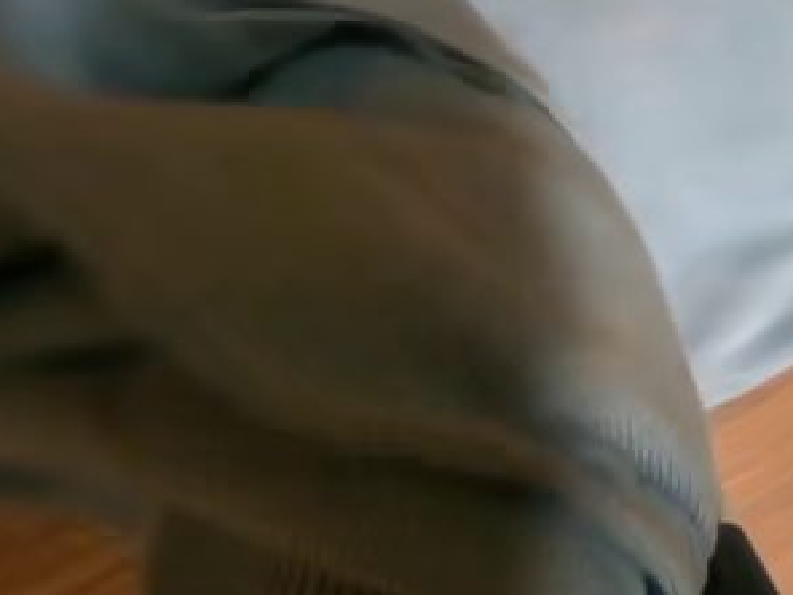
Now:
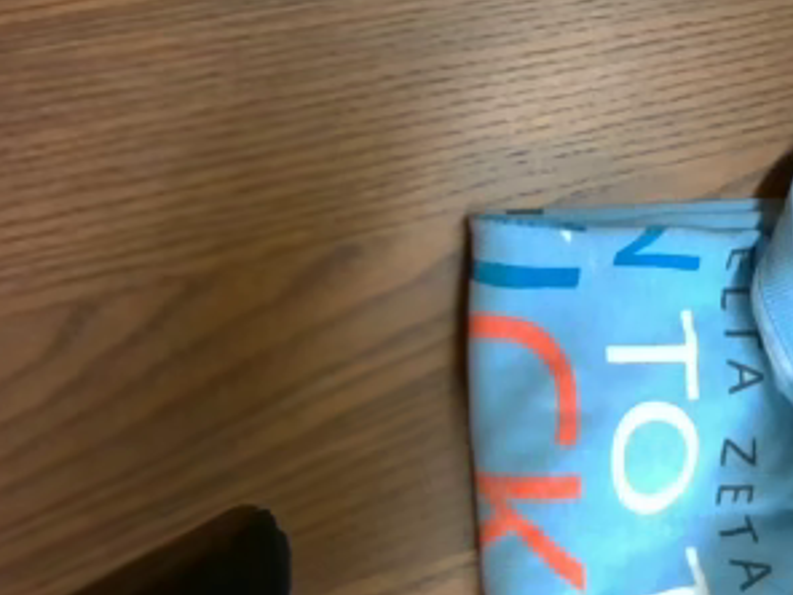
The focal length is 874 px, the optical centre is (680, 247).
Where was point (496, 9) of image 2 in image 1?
out of view
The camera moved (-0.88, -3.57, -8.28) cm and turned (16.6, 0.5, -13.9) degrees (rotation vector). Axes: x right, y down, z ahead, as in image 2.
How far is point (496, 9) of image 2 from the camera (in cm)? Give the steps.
Match in image 1: out of view, so can't triangulate
Depth ≈ 30.9 cm
